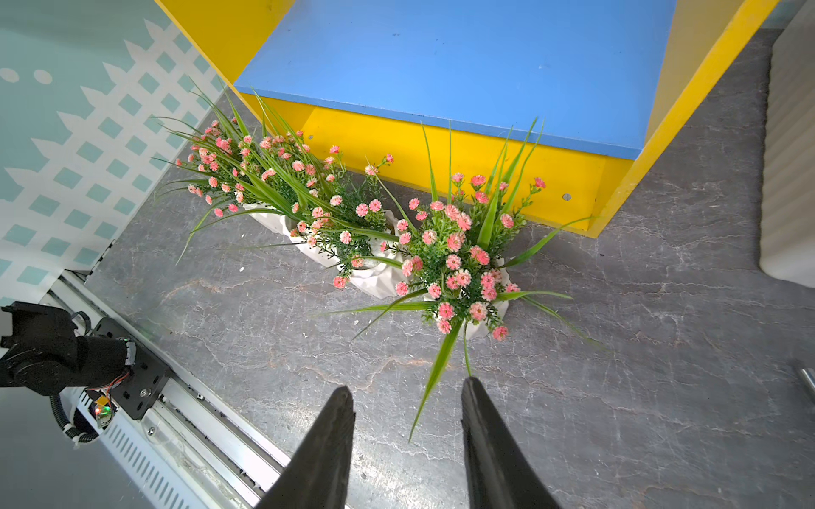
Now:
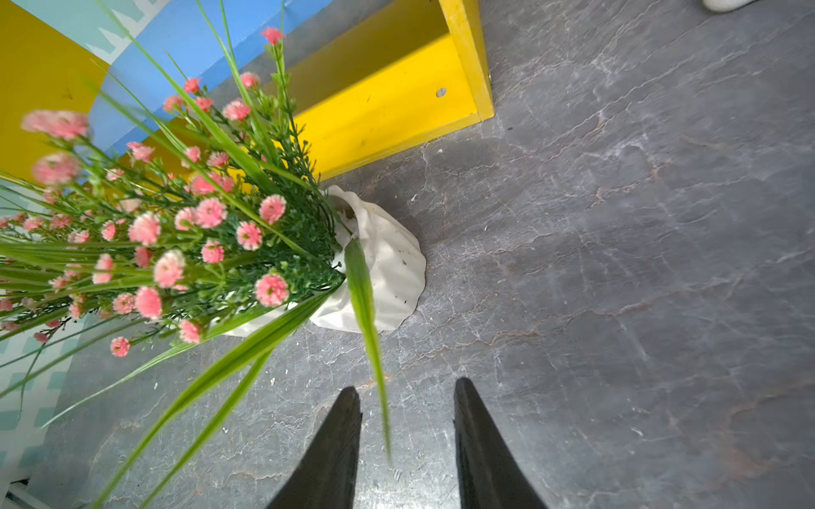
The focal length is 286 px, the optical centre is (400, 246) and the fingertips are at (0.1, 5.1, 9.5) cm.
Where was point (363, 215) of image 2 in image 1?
[503, 272]
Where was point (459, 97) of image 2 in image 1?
[577, 209]
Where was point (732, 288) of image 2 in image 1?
[682, 429]
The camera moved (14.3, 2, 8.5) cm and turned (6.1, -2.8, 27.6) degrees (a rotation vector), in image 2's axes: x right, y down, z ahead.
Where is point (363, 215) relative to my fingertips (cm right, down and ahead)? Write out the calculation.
Same point in image 1: (503, 272)
Lens distortion: small
With the camera's turn undone = (503, 272) rotated by (-6.1, 2.8, -27.6) degrees = (527, 247)
Disparity in x = 527 - 363 = 164 px
Pixels from centre = 527 - 400 = 127 px
Depth = (focal length * move right - pixels from centre * move ahead) / disparity = (286 * 14.3 - 127 * 8.5) / 164 = (4089.8 - 1079.5) / 164 = 3010.3 / 164 = 18.4 cm
Right of the camera: about -2.4 cm
Down from the camera: about -1.8 cm
Offset = (right, down, depth) - fingertips = (-2.4, -1.8, 18.4) - (0.1, 5.1, 9.5) = (-2.5, -6.9, 8.9) cm
Would closing now pinch that exact spot? no
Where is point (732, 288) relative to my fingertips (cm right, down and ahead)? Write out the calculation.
Same point in image 1: (682, 429)
Lens distortion: small, but non-square pixels can throw off triangulation
Depth: about 14.7 cm
Right of the camera: about 17.1 cm
Down from the camera: about 2.0 cm
Offset = (right, down, depth) - fingertips = (17.1, 2.0, 14.7) - (0.1, 5.1, 9.5) = (17.0, -3.1, 5.2) cm
Would closing now pinch that exact spot? no
